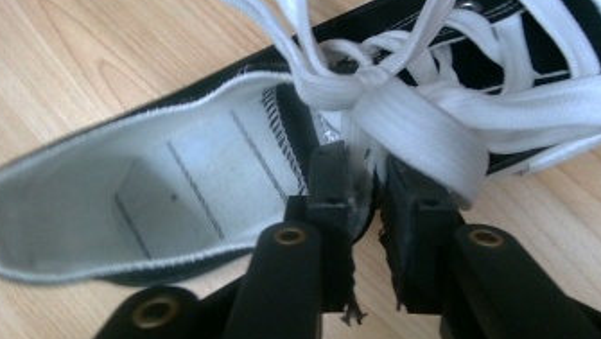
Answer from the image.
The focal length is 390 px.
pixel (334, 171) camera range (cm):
9
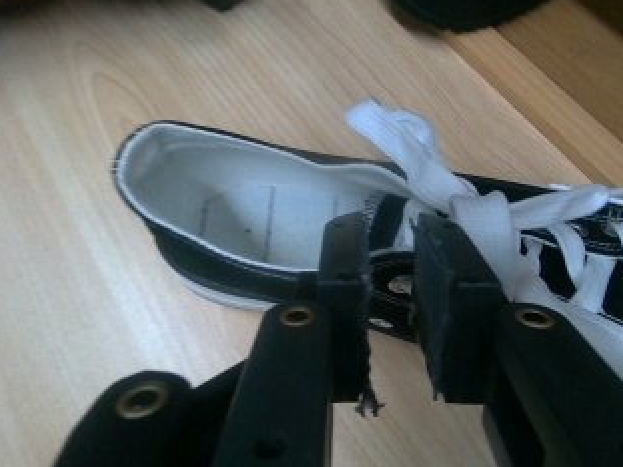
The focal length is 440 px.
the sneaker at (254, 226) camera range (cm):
20
